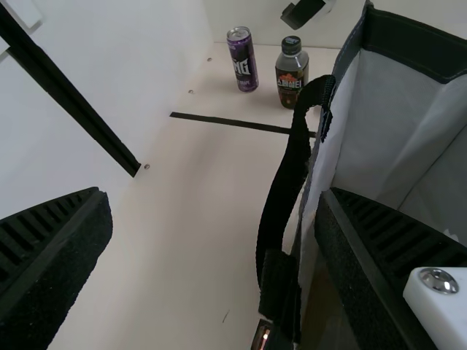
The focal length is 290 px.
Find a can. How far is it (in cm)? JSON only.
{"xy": [238, 36], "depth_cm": 63.2}
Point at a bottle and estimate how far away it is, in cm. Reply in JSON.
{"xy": [292, 61], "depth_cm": 58.4}
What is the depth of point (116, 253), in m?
0.586
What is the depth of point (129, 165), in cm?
65.6
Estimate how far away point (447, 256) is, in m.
0.073
